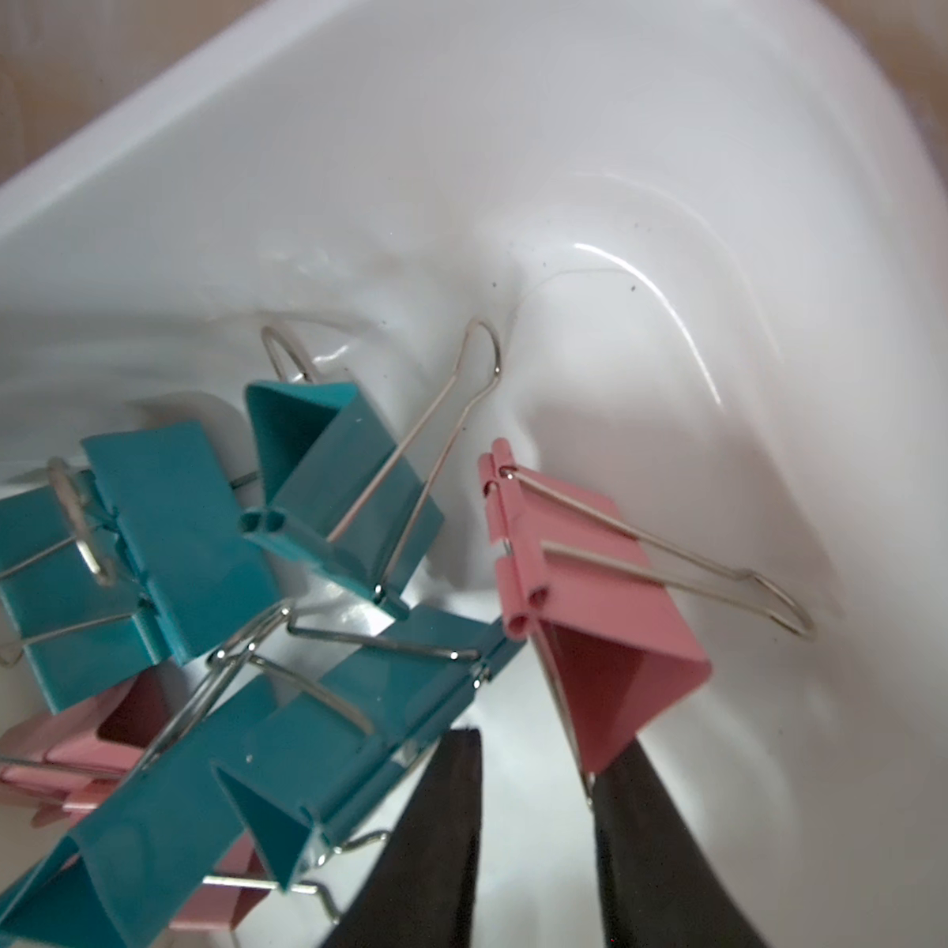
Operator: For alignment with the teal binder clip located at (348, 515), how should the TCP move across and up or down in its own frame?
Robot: Left by 32mm, up by 39mm
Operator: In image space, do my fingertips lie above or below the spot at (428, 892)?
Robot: Above
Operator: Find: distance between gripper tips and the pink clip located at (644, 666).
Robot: About 29mm
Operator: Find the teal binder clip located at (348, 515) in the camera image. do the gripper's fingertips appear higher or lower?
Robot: Lower
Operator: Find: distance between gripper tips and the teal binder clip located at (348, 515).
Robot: About 54mm
